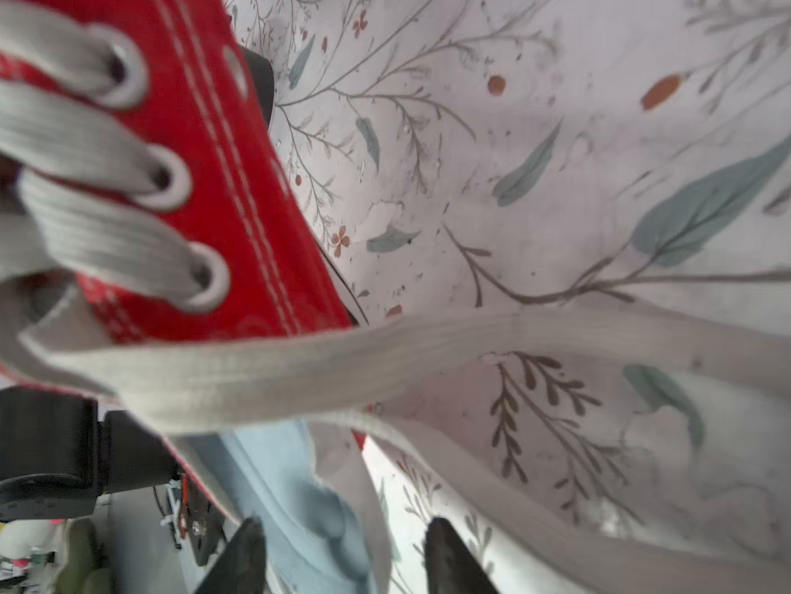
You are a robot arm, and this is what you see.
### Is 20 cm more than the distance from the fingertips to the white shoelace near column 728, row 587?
yes

